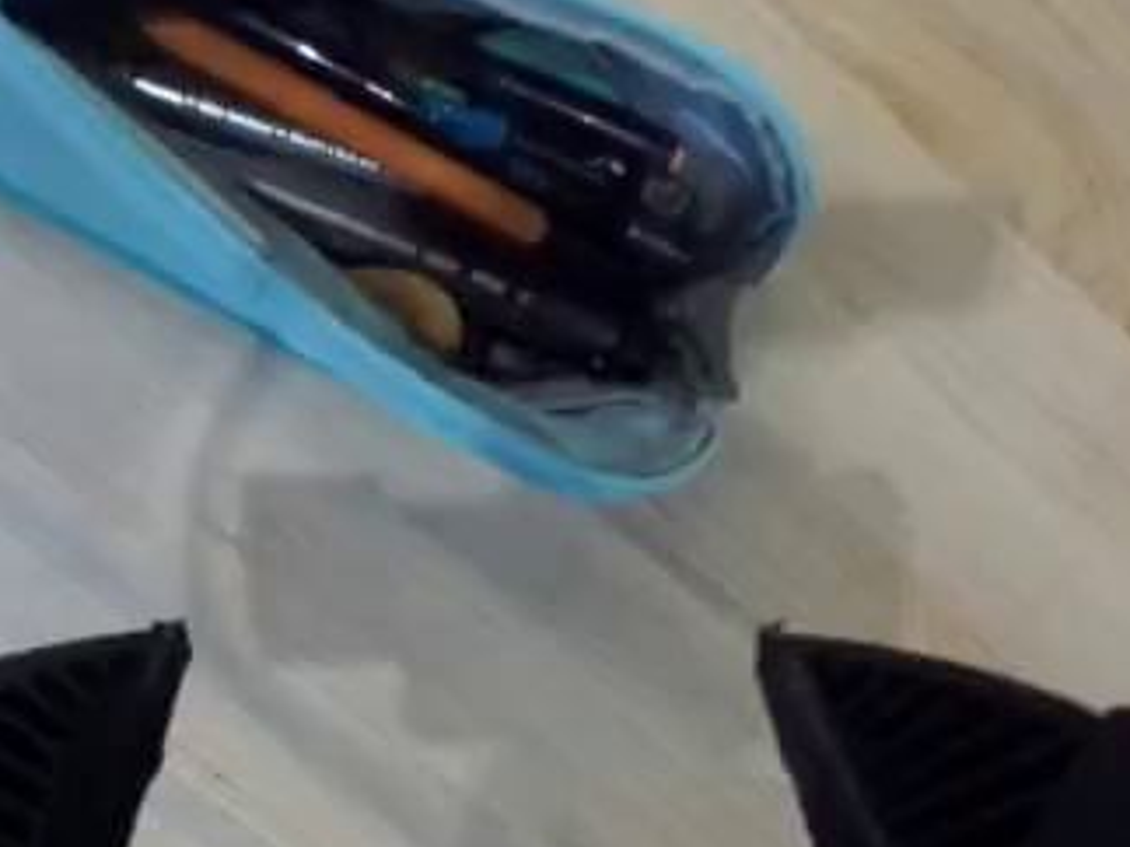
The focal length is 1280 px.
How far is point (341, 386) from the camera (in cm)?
36.9
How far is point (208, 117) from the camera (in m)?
0.316
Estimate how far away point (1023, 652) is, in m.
0.389
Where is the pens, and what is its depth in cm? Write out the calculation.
Pixel: (376, 134)
Opposite edges: (152, 19), (544, 236)
Size in the image = sqrt((544 - 152)^2 + (236 - 19)^2) = 448 px
Physical size ≈ 10.7 cm
Depth = focal length * physical size / size in the image = 1280 * 10.7 / 448 = 30.6 cm
